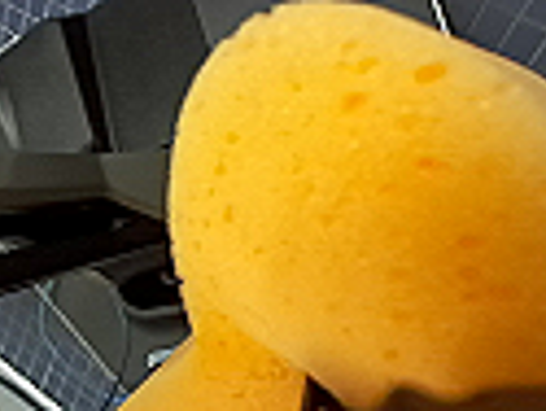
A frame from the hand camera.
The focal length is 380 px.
distance from camera to the surface at column 111, row 299 in cm?
50.0
How far is the surface at column 168, row 80 to the surface at column 172, row 50 in cm?
3.8
Report the depth value at the surface at column 168, row 80. Measure in cm.
48.6
Less than 30 centimetres from the camera: is that where the surface at column 98, row 308 is?
No.
I'd like the distance from the camera to the surface at column 45, row 89. Measure in cm.
52.2
What's the distance to the surface at column 15, row 351 from the camera position in cm?
103.4
